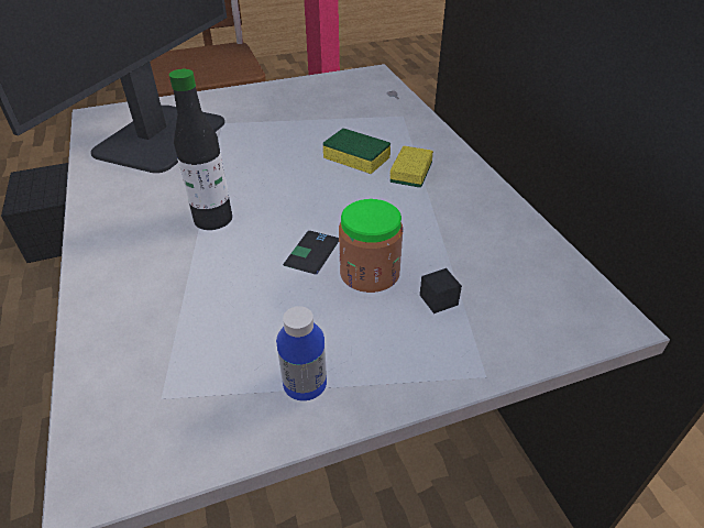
Range to point column 586, row 526?
1203 mm
Estimate the camera's range to the bottle at pixel column 301, row 354.
539 mm
How do point column 389, row 497 and the card at pixel column 311, row 252 compare, which is closer to the camera?
the card at pixel column 311, row 252
Estimate the real-world distance between the bottle at pixel column 301, row 354 and the card at pixel column 311, row 252.
260 mm
What depth does the camera see the monitor at pixel column 94, row 55 at?
831 mm
